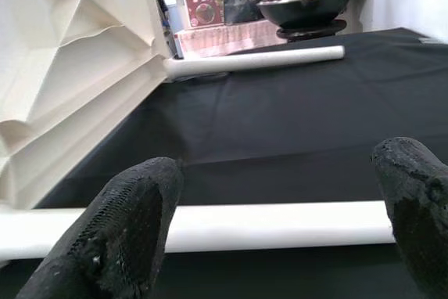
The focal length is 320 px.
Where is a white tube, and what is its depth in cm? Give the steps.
Position in the image: (240, 63)
Edge pixels: (167, 70), (343, 56)
Apparent span = sqrt((343 - 167)^2 + (70 - 56)^2) = 177 px
Real span: about 36.7 cm
Distance from the camera = focal length * real span / apparent span = 320 * 36.7 / 177 = 66.4 cm
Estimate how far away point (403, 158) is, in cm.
8.4
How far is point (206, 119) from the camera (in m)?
0.47
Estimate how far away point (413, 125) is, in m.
0.36
